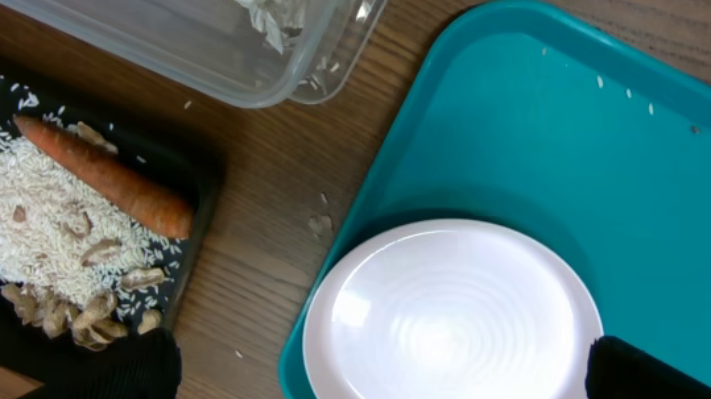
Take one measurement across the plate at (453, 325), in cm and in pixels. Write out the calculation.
True size: about 18.6 cm
Edges: (305, 328), (602, 328)
Apparent size = 602 - 305 = 297 px
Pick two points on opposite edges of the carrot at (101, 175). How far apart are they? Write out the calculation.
True size: about 2.2 cm
Edges: (94, 188), (113, 157)
Apparent size = sqrt((113 - 94)^2 + (188 - 157)^2) = 36 px
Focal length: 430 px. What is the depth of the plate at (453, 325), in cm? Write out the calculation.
Depth = focal length * true size / apparent size = 430 * 18.6 / 297 = 26.9 cm
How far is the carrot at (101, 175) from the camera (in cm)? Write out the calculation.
Depth = focal length * true size / apparent size = 430 * 2.2 / 36 = 26.3 cm
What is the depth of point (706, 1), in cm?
22.6
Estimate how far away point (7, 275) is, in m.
0.296
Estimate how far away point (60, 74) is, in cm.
26.4
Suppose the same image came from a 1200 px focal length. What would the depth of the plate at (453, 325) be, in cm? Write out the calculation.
Depth = focal length * true size / apparent size = 1200 * 18.6 / 297 = 75.2 cm
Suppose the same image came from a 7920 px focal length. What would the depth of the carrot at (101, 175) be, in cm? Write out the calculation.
Depth = focal length * true size / apparent size = 7920 * 2.2 / 36 = 484.0 cm
